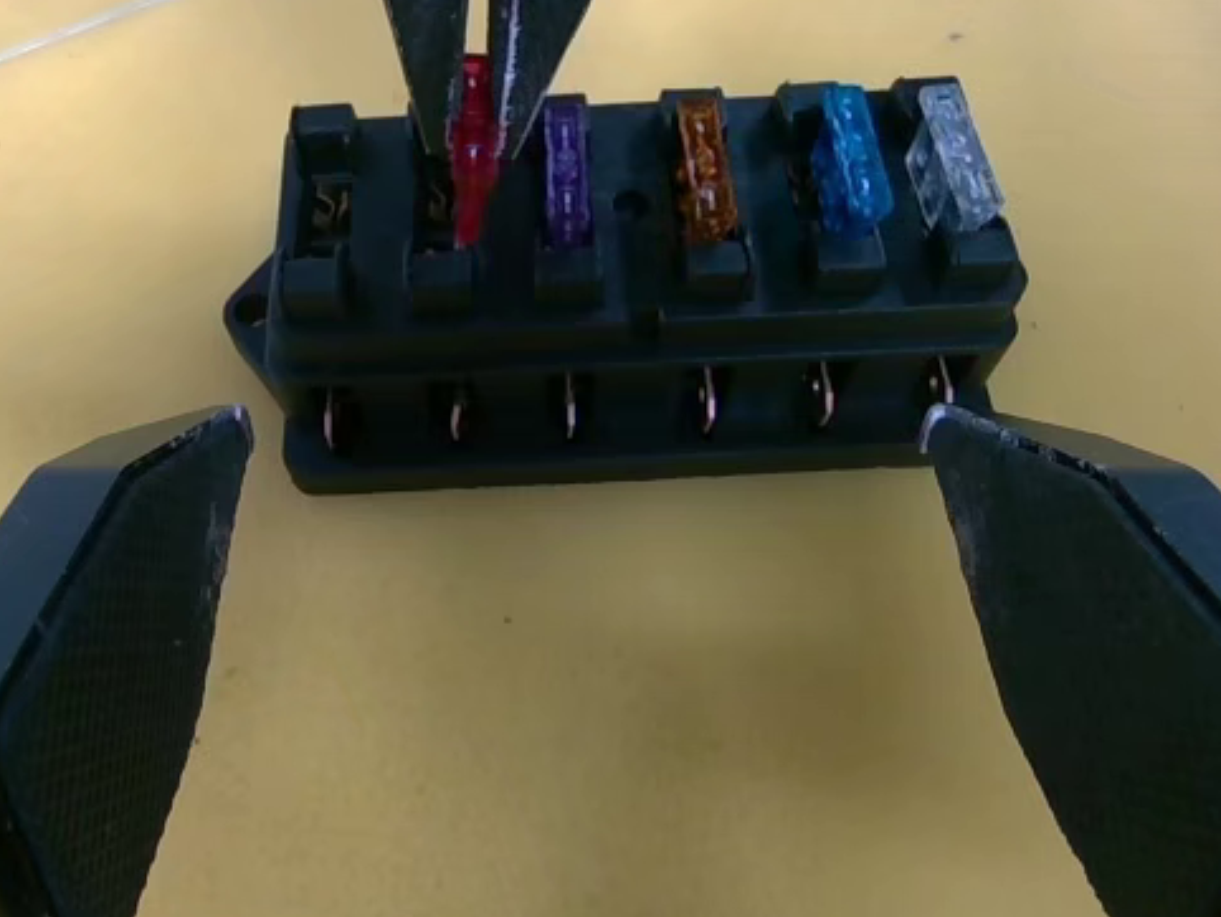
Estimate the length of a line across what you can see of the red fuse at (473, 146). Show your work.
Real size ≈ 2.2 cm
Endpoints: (473, 54), (473, 241)
Size in pixels = 241 − 54 = 187 px
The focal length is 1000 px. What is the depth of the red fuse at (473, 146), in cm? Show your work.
Distance = focal length × real size / size in pixels = 1000 × 2.2 / 187 = 11.8 cm
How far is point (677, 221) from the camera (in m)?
0.124
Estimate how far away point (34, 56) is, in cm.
17.7
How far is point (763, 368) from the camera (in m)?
0.125
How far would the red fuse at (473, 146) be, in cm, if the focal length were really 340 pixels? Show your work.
Distance = focal length × real size / size in pixels = 340 × 2.2 / 187 = 4.0 cm
